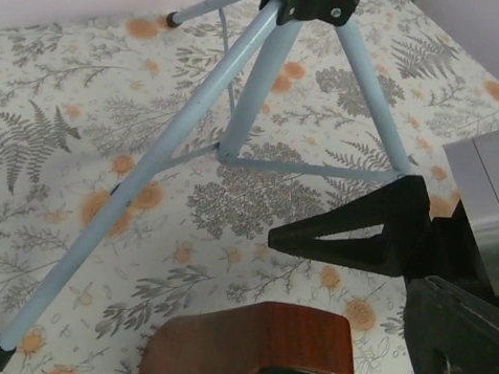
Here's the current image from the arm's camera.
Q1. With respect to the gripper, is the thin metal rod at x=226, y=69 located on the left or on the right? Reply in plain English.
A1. Aligning the TCP with the thin metal rod at x=226, y=69 requires a shift to the right.

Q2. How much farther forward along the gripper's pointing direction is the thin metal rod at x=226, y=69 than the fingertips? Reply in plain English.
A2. Depth-wise, along the approach, the thin metal rod at x=226, y=69 lies in front of the fingers by 19.1 cm.

